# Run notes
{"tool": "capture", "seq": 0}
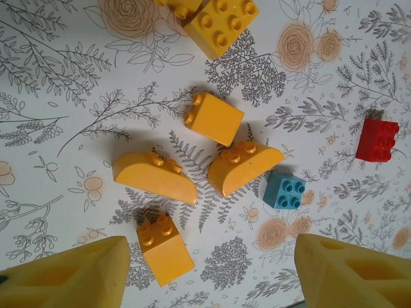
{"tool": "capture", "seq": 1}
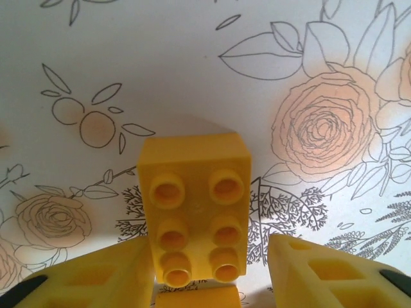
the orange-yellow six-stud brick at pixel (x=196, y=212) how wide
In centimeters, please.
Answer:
About 3.1 cm.
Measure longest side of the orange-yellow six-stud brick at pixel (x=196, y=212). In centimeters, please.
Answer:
About 5.2 cm.
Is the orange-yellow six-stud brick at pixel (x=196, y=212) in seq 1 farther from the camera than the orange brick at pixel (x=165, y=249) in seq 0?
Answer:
Nope.
